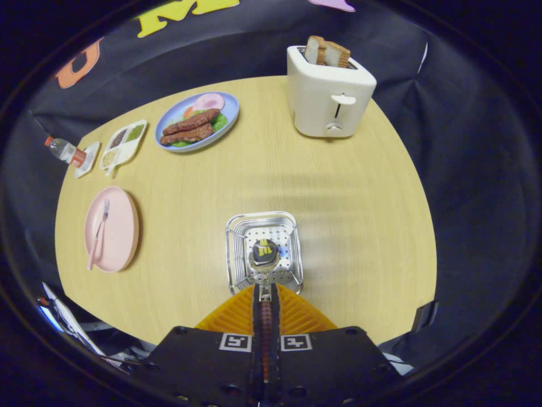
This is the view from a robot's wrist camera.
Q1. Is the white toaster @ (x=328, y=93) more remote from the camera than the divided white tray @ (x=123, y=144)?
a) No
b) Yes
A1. a

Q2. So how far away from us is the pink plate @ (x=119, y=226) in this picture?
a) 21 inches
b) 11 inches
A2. b

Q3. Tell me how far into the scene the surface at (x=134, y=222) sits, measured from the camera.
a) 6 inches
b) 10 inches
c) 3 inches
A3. b

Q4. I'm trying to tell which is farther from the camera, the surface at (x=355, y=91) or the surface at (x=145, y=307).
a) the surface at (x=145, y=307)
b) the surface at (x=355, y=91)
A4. a

